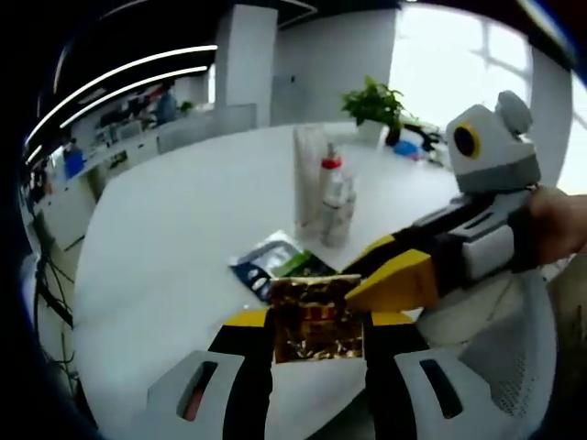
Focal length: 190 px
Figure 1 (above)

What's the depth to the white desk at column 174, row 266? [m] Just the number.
0.262
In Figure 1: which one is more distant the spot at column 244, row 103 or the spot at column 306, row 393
spot at column 244, row 103
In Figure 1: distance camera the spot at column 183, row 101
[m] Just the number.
3.514
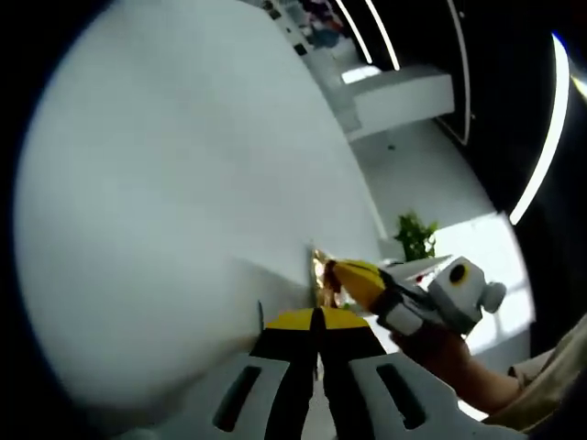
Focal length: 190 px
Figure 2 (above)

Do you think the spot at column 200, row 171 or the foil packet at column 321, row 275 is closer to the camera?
spot at column 200, row 171
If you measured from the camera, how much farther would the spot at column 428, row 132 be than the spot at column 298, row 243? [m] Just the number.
2.559
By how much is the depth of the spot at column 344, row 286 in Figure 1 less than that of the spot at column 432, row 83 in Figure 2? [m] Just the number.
1.593
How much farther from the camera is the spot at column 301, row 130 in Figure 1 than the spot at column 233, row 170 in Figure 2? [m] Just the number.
0.082
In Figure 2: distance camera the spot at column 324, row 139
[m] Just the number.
0.490
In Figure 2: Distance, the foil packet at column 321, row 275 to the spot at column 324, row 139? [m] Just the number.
0.424
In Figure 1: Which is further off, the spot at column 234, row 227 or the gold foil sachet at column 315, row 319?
spot at column 234, row 227
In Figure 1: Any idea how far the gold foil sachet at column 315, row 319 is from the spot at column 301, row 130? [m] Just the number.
0.211
